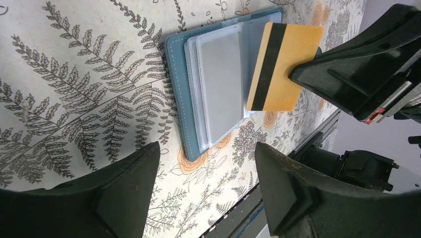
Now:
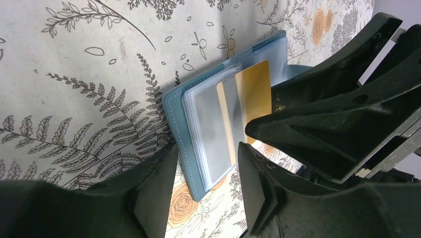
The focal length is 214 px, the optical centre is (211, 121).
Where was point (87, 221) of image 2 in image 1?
on the gripper
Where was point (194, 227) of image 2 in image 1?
[200, 179]
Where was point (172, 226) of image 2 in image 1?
[183, 172]
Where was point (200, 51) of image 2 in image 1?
[221, 12]
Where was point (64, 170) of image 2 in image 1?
[108, 88]
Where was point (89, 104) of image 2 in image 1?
[134, 33]
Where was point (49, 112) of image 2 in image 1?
[105, 31]
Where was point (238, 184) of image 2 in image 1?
[239, 150]
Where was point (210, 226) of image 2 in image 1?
[213, 183]
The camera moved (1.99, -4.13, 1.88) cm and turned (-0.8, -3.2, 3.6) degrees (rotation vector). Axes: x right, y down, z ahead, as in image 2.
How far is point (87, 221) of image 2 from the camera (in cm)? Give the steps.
Same point in image 1: it moves with the camera, so can't triangulate
Depth by eye: about 4.6 cm
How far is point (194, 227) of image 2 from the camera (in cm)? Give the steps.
Same point in image 1: (200, 179)
Lens distortion: small
With the camera's turn undone = (200, 179) rotated by (0.8, 3.2, -3.6) degrees = (216, 176)
Disparity in y = 176 - 227 = -51 px
Pixels from centre = 176 - 121 = 55 px
Depth = (focal length * move down - pixels from centre * move ahead) / disparity = (214 * (-4.13) - 55 * 1.88) / (-51) = (-883.82 - 103.4) / (-51) = -987.22 / (-51) = 19.4 cm
